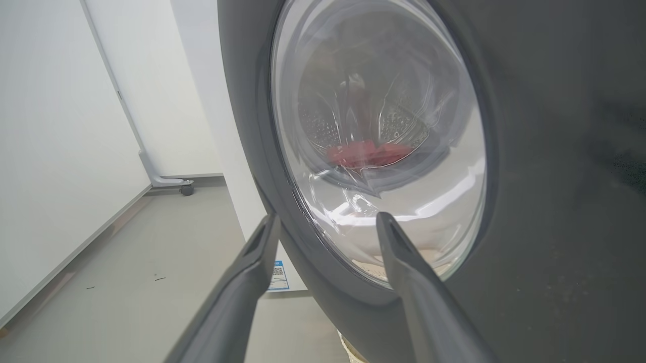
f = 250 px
Which is further into the scene, the surface at (175, 232) or the surface at (124, 328)?
[A] the surface at (124, 328)
[B] the surface at (175, 232)
-> B
Estimate the true distance between the surface at (265, 315) and the surface at (282, 268).
[A] 10 inches
[B] 5 inches
-> B
Does the camera see the surface at (199, 15) at a greater distance than the surface at (265, 315)?
[A] No
[B] Yes
-> A
